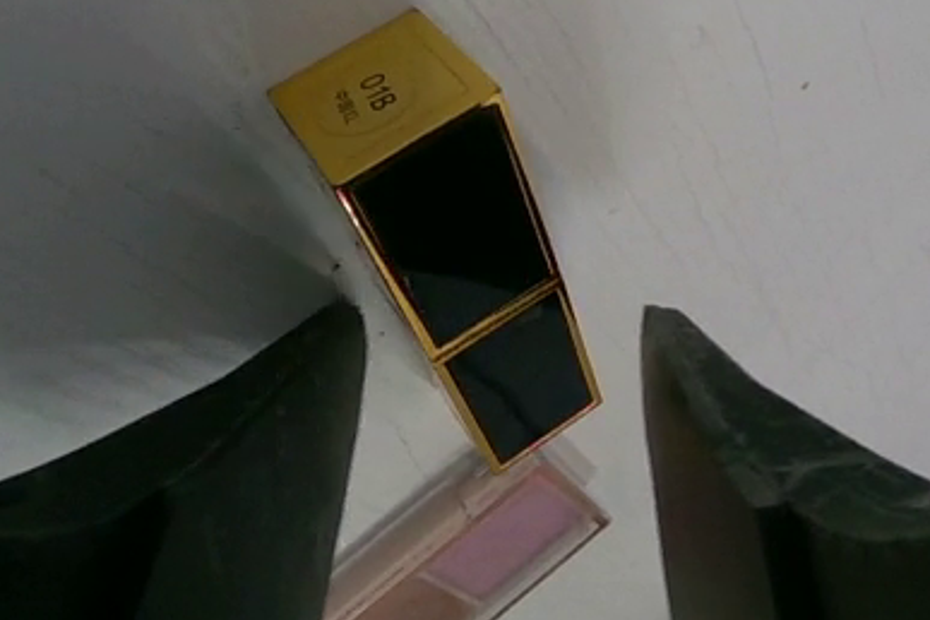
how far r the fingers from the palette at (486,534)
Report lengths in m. 0.079m.
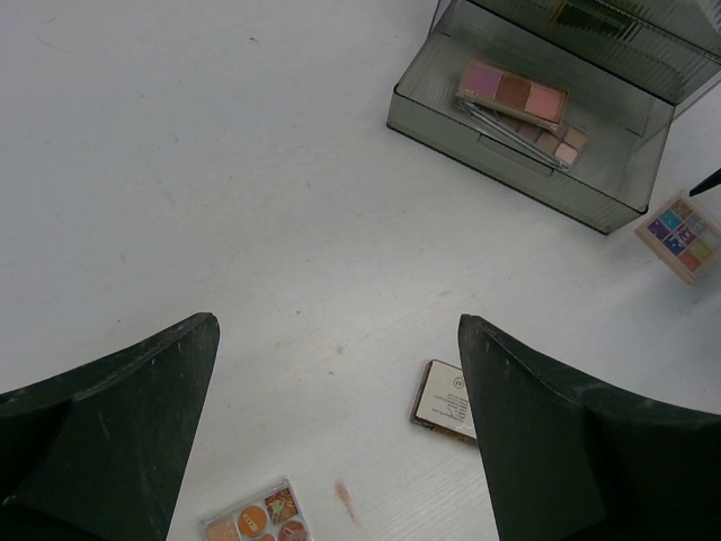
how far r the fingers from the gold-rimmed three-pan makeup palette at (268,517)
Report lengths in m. 0.222m.
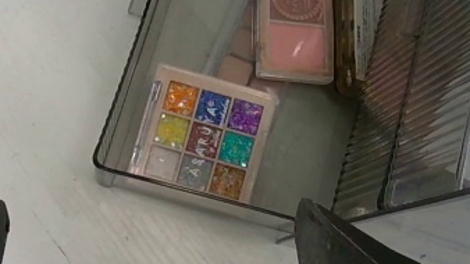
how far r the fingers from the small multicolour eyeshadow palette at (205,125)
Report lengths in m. 0.164m.
